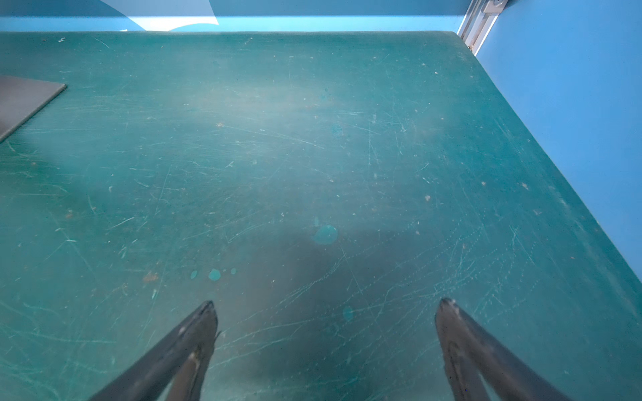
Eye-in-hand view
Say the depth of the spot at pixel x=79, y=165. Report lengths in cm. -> 21.1 centimetres
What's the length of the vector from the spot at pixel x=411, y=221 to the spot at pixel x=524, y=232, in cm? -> 9.9 centimetres
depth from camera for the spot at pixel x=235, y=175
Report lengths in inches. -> 8.4 inches
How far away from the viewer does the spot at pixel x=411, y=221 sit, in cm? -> 19.6 centimetres
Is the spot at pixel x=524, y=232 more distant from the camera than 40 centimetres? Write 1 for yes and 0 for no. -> 0
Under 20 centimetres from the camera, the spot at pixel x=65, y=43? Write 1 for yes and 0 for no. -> 0
